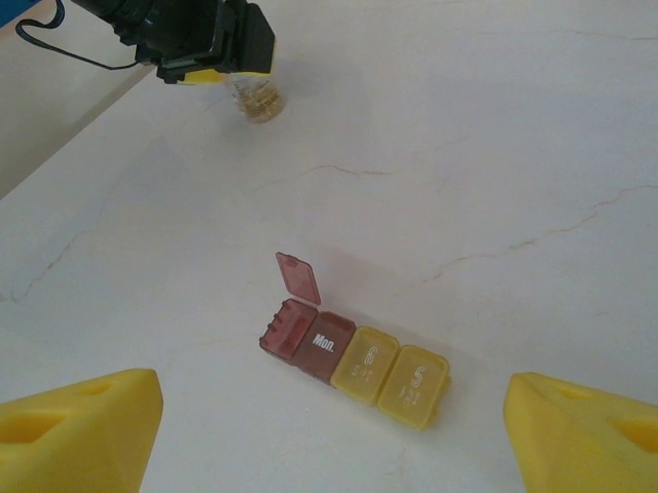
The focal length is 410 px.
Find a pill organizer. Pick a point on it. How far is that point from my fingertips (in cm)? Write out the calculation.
Where the fingertips would meet: at (332, 390), depth ≈ 9.4 cm
Pill organizer: at (362, 362), depth ≈ 23.0 cm
Ahead = object depth − fingertip depth = 23.0 − 9.4 = 13.6 cm
Right of the fingertips ≈ 1.9 cm
Down from the fingertips ≈ 3.2 cm
Distance = √(ahead² + right² + down²) = √(13.6² + 1.9² + 3.2²) = 14.1 cm
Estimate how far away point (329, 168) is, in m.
0.370
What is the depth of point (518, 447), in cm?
8.8
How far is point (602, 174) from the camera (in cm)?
28.2
